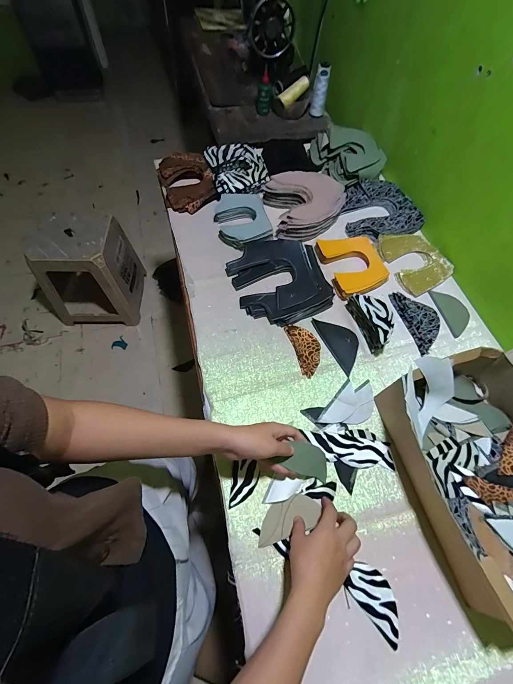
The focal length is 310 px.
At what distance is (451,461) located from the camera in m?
0.477

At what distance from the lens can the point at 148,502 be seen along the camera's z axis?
1.410ft

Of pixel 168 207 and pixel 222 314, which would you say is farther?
pixel 168 207

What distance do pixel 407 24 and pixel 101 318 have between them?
1.346m

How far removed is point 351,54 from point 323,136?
0.306 meters

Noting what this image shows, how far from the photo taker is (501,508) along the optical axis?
44.1cm

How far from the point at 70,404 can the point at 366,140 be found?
91.7 centimetres

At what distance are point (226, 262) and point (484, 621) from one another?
73.1 centimetres

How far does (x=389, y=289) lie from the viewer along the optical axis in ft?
2.197

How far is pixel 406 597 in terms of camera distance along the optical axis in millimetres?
432

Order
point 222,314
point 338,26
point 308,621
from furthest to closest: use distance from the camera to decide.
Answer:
point 338,26, point 222,314, point 308,621

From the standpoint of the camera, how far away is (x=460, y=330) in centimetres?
63.3

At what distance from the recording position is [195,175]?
797 millimetres

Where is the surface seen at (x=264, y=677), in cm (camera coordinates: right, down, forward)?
(0.7, 31.9, 29.3)

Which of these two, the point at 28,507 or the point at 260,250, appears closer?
the point at 28,507

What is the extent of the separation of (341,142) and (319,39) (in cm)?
43.9

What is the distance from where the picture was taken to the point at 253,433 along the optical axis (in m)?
0.424

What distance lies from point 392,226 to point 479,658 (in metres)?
0.762

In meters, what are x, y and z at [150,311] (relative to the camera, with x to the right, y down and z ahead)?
(-0.501, -0.143, 1.447)

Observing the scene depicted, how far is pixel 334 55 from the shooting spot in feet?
3.139

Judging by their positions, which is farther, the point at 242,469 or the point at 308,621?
the point at 242,469

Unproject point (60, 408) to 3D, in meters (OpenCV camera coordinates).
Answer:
(-0.209, 0.071, 0.328)

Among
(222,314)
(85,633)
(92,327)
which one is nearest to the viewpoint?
(85,633)
